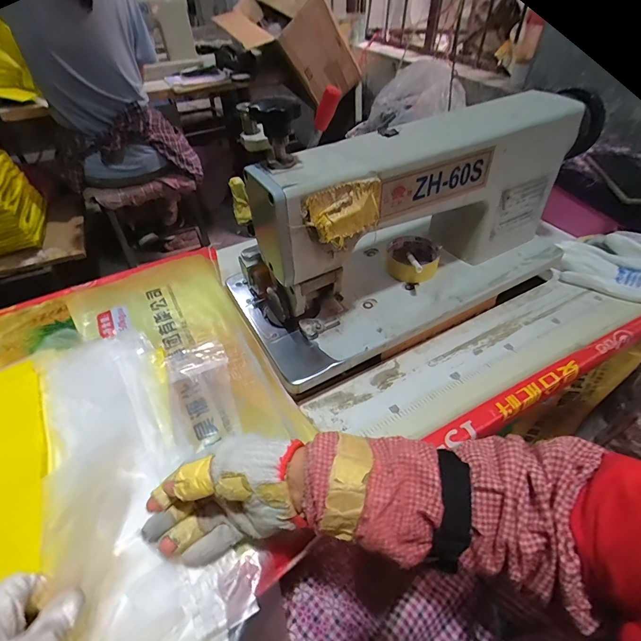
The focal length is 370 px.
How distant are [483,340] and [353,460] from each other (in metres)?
0.337

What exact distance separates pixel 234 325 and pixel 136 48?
1232 mm

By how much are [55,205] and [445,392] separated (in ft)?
7.180

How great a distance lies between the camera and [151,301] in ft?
1.880

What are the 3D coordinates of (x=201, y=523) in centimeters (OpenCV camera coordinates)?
(-10.2, 17.3, 31.4)

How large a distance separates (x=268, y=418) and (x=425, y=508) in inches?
8.17

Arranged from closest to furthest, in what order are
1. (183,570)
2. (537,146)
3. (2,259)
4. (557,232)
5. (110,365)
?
(183,570)
(110,365)
(537,146)
(557,232)
(2,259)

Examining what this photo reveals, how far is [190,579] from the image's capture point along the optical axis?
0.307 m

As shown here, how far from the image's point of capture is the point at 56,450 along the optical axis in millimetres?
383

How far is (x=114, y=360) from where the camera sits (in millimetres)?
455

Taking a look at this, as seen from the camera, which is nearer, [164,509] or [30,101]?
[164,509]

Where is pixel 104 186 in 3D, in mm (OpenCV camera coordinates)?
(-801, -496, 1362)

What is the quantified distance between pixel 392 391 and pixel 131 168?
4.484 feet

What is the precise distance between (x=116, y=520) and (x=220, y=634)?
129 mm

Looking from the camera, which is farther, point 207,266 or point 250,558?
point 207,266

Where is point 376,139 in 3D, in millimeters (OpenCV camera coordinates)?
(66, -211, 428)

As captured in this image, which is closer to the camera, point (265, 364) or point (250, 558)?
point (250, 558)

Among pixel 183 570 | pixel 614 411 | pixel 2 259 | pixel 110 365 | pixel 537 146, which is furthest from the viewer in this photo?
pixel 2 259

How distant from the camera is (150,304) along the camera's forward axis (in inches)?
22.33

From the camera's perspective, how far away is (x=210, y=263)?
0.655 m

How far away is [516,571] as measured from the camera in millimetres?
262

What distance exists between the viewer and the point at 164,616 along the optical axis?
0.288 meters

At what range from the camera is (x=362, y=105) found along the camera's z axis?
1.895m
